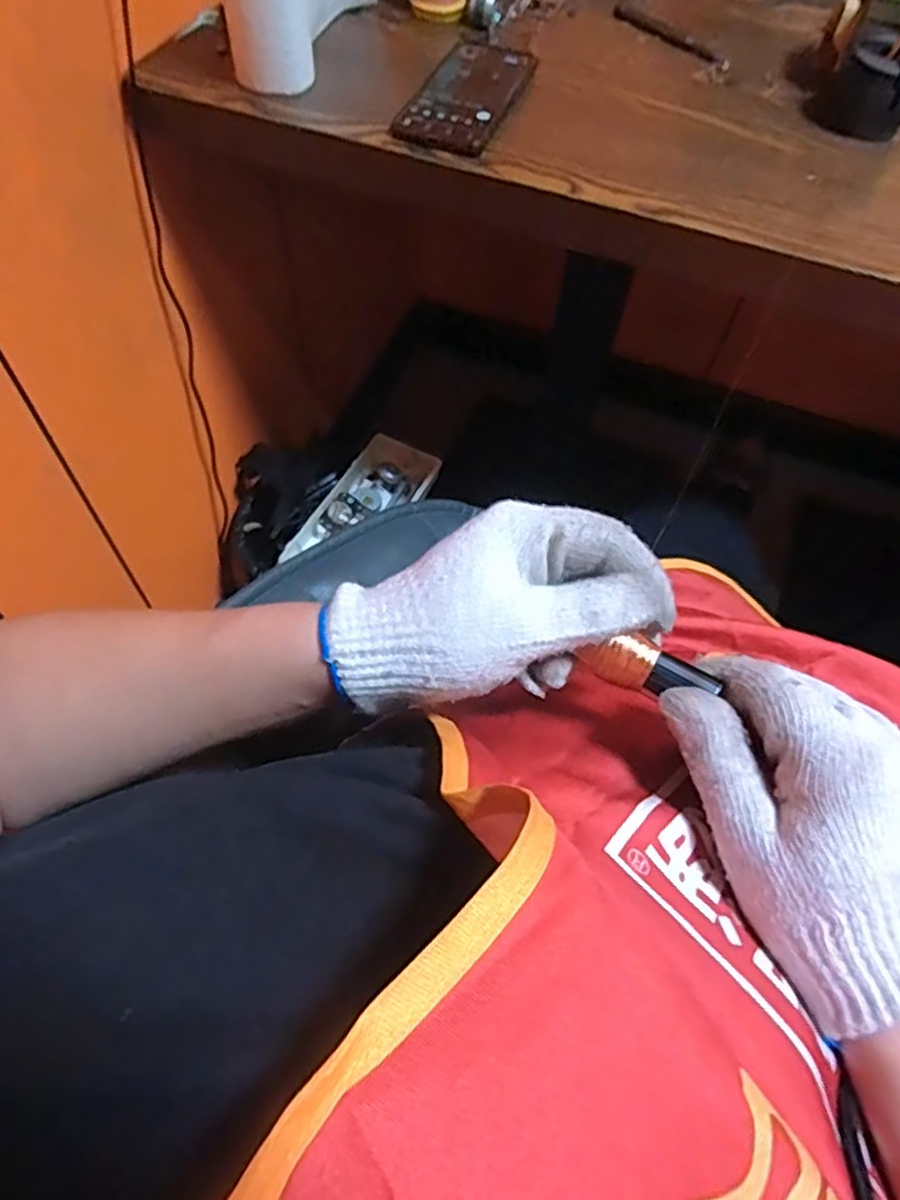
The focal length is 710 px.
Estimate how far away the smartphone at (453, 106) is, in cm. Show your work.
Edges: (391, 135), (535, 58)
Physical size parallel to the image plane ≈ 13.1 cm
Size in pixels = √((535 − 391)² + (135 − 58)²) = 163 px
Depth = focal length × physical size ÷ size in pixels = 710 × 13.1 ÷ 163 = 57.1 cm
